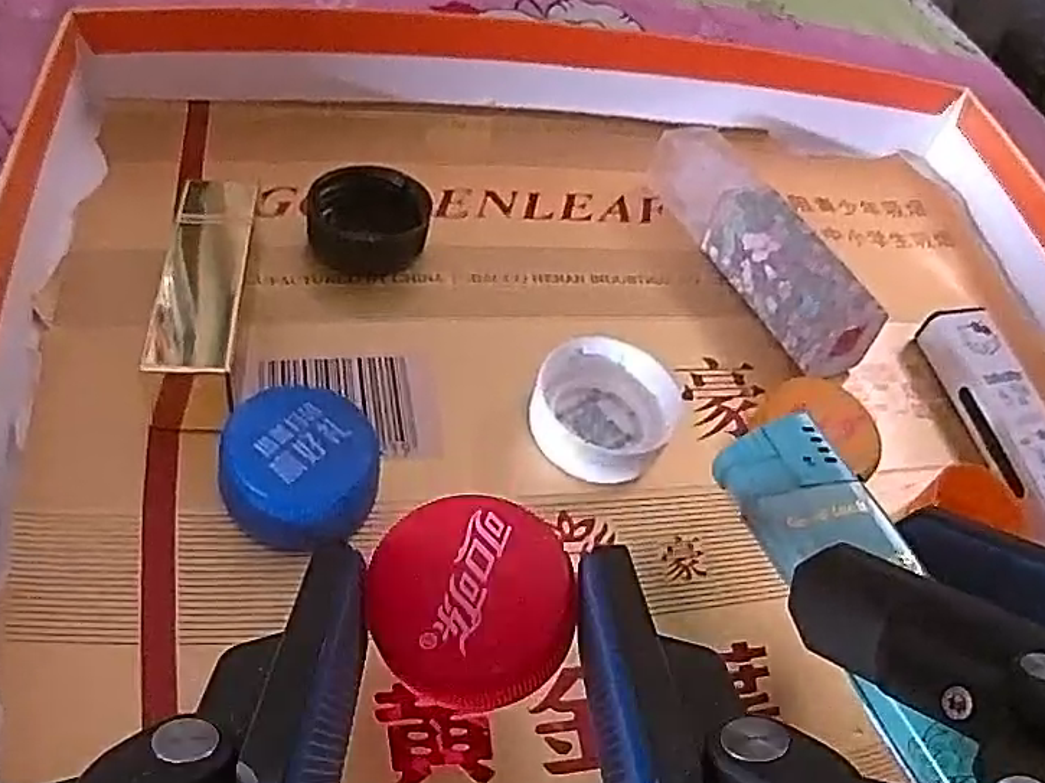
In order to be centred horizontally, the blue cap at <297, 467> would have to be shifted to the right.
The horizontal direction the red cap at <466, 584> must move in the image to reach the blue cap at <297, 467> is left.
